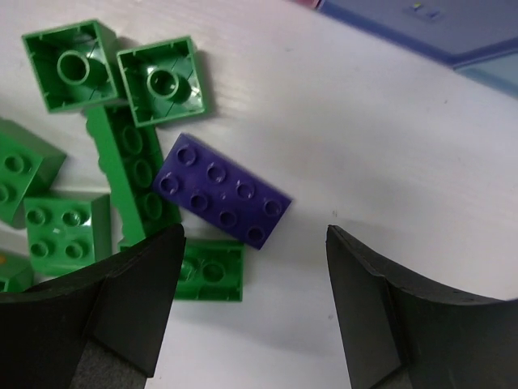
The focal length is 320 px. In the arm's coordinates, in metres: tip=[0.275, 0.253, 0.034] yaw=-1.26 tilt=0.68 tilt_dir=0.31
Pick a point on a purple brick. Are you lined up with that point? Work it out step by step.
Purple brick: at (220, 192)
Where the gripper would land if lowered vertically: (254, 228)
Error right in the image ≈ -0.015 m
Error up in the image ≈ 0.018 m
Image right, in the arm's axes = (cos(yaw), sin(yaw)) = (cos(-1.26), sin(-1.26)) = (0.306, -0.952)
Image up, in the arm's axes = (-sin(yaw), cos(yaw)) = (0.952, 0.306)
Move = error right · image right + error up · image up = -0.015 · (0.306, -0.952) + 0.018 · (0.952, 0.306) = (0.013, 0.020) m
New position = tip + move = (0.275, 0.253) + (0.013, 0.020) = (0.288, 0.273) m
Distance to move = √(0.013² + 0.020²) = 0.024 m
Lined up (within 0.02 m)? 0.024 ≥ 0.02, so no
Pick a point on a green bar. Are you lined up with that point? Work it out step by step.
Green bar: at (130, 173)
Where the gripper would land if lowered vertically: (254, 228)
Error right in the image ≈ -0.053 m
Error up in the image ≈ 0.028 m
Image right, in the arm's axes = (cos(yaw), sin(yaw)) = (cos(-1.26), sin(-1.26)) = (0.306, -0.952)
Image up, in the arm's axes = (-sin(yaw), cos(yaw)) = (0.952, 0.306)
Move = error right · image right + error up · image up = -0.053 · (0.306, -0.952) + 0.028 · (0.952, 0.306) = (0.010, 0.059) m
New position = tip + move = (0.275, 0.253) + (0.010, 0.059) = (0.285, 0.312) m
Distance to move = √(0.010² + 0.059²) = 0.060 m
Lined up (within 0.02 m)? 0.060 ≥ 0.02, so no
